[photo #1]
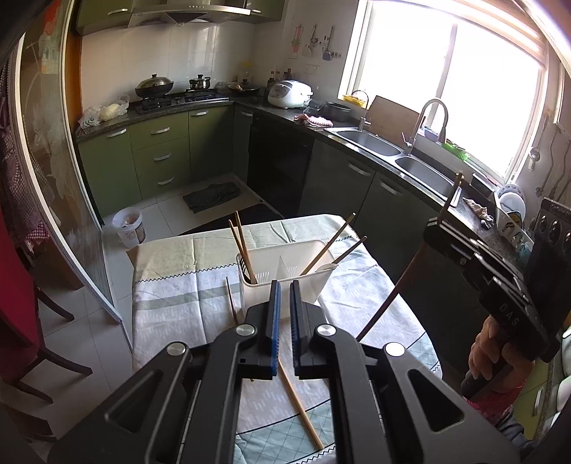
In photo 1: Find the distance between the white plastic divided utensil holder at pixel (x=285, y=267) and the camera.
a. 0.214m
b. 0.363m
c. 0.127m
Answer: b
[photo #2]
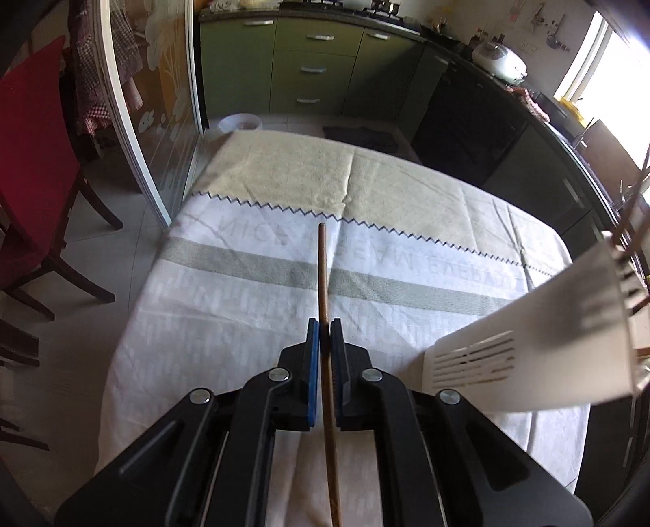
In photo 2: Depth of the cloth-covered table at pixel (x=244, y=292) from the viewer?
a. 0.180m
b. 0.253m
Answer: a
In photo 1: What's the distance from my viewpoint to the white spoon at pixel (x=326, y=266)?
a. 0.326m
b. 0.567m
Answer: a
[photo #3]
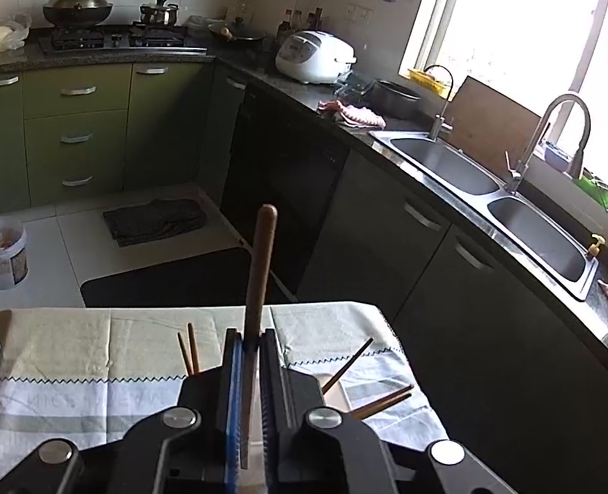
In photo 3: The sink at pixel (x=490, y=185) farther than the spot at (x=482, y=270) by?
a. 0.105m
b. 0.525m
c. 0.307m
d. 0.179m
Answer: c
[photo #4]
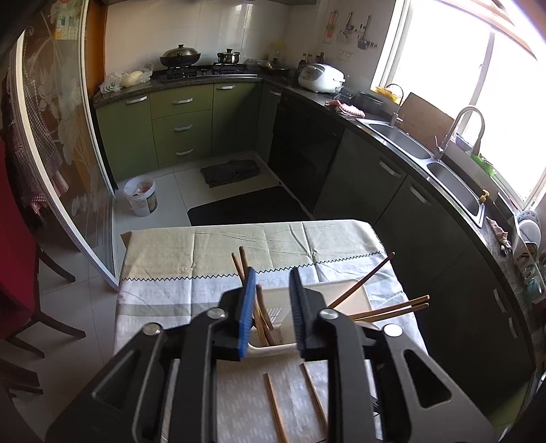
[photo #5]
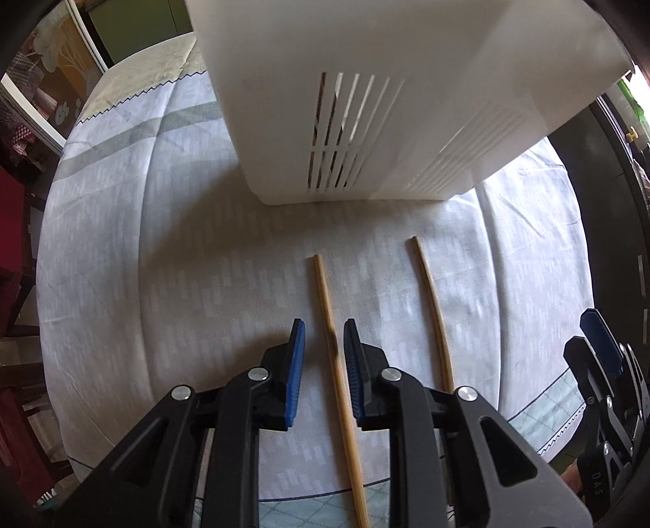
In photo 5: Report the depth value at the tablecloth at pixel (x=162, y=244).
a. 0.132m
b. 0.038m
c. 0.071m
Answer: a
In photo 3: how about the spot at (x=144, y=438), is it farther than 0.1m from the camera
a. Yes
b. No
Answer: b
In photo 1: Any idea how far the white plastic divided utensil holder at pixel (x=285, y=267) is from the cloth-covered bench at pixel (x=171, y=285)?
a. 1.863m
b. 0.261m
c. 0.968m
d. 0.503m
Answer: b
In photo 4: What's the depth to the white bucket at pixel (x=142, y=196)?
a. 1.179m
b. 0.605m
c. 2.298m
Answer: a
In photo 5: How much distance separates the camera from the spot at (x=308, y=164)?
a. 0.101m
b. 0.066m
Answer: a
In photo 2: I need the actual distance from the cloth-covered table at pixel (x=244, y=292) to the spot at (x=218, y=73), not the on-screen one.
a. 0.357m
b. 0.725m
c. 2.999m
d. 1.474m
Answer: d
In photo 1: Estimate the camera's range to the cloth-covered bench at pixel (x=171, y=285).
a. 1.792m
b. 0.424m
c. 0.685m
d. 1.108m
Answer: b
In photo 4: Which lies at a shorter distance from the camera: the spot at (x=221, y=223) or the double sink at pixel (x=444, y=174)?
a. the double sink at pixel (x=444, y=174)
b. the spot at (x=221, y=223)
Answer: a
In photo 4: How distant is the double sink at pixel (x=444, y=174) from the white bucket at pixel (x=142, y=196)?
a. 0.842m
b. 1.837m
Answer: b
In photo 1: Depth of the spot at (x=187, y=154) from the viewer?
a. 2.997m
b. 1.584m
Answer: b
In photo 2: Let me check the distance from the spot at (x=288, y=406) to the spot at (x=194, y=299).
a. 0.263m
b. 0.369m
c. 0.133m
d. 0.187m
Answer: c
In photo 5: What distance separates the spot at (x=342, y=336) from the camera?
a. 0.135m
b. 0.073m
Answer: a
